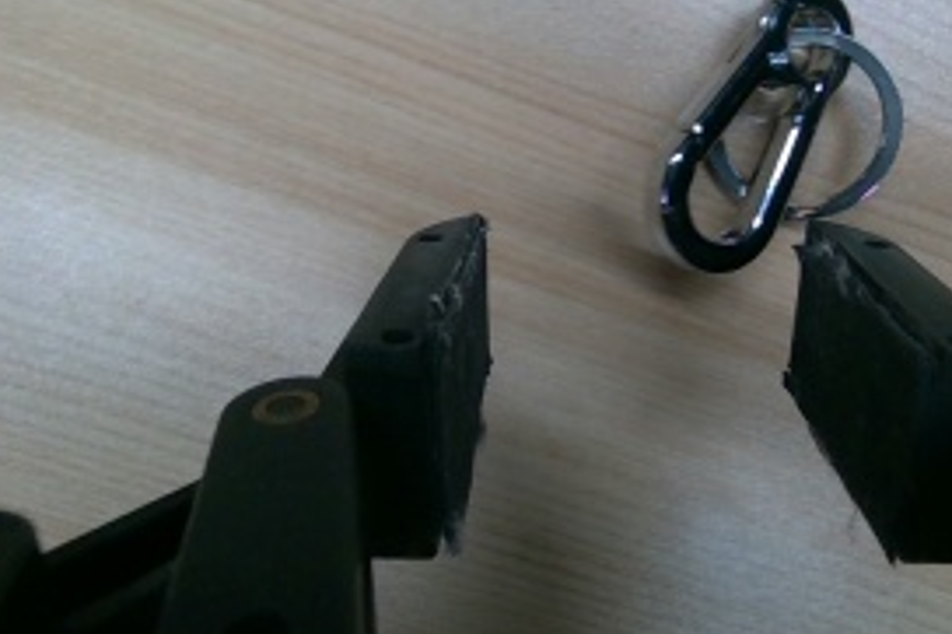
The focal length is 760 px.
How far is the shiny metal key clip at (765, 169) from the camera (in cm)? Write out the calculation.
Physical size ≈ 4.3 cm
Edges: (695, 265), (858, 45)
Size in the image = √((858 - 695)² + (265 - 45)²) = 274 px
Distance from the camera = focal length · physical size / size in the image = 760 · 4.3 / 274 = 11.9 cm
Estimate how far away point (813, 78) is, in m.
0.118
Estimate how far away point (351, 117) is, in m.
0.122
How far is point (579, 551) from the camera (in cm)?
13.0
